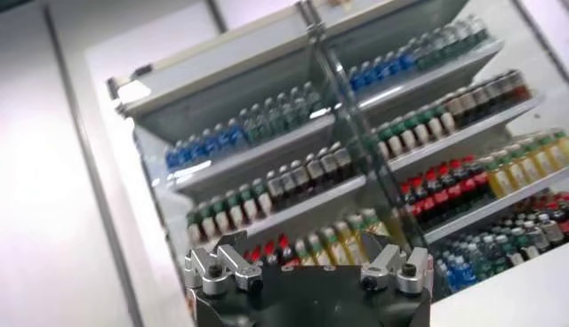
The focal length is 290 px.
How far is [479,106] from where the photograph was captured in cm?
145.9

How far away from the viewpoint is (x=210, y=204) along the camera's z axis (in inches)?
57.98

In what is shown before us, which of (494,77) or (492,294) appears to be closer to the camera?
(492,294)

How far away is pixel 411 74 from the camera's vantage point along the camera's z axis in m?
1.535

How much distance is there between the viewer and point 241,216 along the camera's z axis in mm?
1393

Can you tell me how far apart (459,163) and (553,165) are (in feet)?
1.380

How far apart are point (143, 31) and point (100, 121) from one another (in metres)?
0.781

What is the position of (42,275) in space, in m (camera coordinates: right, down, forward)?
(-1.624, 0.715, 1.946)

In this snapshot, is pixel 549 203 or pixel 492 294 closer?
pixel 492 294

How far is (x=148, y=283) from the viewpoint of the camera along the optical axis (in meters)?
1.946

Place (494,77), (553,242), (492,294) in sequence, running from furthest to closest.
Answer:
(494,77)
(553,242)
(492,294)

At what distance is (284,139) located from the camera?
1488 mm

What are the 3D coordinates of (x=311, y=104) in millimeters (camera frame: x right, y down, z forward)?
(143, -338, 1559)

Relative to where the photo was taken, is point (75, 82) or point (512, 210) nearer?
point (512, 210)

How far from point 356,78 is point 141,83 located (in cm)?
105.4

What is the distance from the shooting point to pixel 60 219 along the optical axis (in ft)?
6.620

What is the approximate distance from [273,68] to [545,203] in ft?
4.846

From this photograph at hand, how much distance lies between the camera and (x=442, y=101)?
1468 mm

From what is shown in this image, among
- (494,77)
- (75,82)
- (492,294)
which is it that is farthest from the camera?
(75,82)

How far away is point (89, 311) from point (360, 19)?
237.4 centimetres

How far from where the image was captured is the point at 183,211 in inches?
57.30

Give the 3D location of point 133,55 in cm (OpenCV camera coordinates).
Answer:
(-116.6, -86.9, 224.9)

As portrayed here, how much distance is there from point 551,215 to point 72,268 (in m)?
2.750
